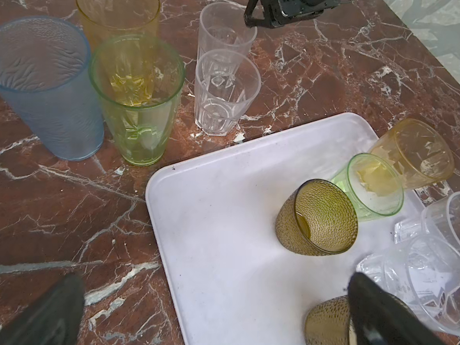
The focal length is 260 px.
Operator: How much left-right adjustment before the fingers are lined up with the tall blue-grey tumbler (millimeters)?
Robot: left 183
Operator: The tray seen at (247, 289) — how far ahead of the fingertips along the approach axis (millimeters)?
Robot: 133
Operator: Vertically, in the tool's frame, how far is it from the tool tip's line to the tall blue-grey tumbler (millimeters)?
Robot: up 40
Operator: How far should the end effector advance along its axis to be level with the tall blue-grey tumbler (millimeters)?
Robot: 206
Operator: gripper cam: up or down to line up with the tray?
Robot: down
